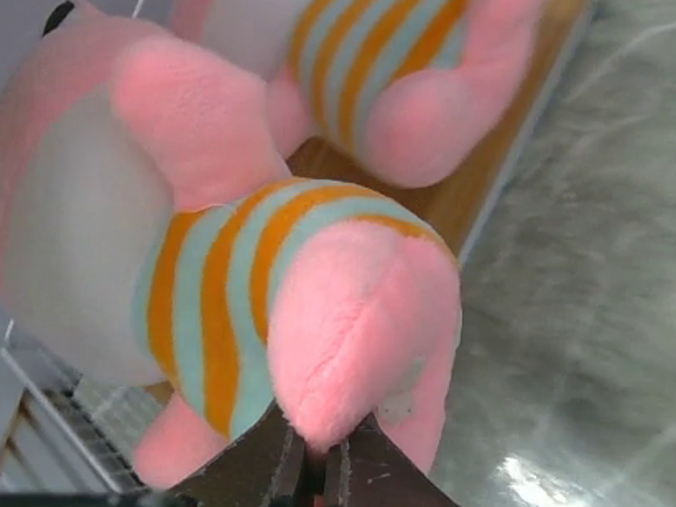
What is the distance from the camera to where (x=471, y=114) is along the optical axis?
25.8 centimetres

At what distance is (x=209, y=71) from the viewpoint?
0.526 ft

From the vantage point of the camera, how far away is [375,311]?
0.374ft

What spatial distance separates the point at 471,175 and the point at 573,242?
5.6 centimetres

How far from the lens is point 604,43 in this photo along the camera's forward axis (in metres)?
0.290

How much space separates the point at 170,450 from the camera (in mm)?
169

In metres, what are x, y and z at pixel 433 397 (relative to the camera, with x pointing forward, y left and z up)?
(0.143, -0.022, -0.033)

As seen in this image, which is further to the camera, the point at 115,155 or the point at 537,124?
the point at 537,124

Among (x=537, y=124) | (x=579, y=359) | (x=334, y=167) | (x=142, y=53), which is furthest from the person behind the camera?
(x=334, y=167)

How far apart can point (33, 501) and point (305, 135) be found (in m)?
0.261

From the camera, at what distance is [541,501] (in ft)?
0.857

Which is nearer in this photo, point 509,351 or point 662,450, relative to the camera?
point 662,450

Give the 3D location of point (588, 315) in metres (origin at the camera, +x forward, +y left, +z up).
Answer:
(0.268, -0.106, -0.026)

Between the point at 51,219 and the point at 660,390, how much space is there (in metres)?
0.224

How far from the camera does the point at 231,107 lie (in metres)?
0.161

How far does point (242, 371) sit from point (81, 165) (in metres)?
0.071

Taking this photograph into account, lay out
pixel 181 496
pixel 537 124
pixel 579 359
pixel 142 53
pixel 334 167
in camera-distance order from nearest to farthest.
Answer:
pixel 181 496, pixel 142 53, pixel 579 359, pixel 537 124, pixel 334 167

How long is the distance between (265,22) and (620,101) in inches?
6.16

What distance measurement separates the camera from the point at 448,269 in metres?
0.139

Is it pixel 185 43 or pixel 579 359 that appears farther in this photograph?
pixel 579 359

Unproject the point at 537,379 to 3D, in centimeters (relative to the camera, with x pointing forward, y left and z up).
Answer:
(27.4, -8.7, -5.5)

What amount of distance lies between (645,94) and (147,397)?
32.1cm

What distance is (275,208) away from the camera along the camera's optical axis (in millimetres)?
145
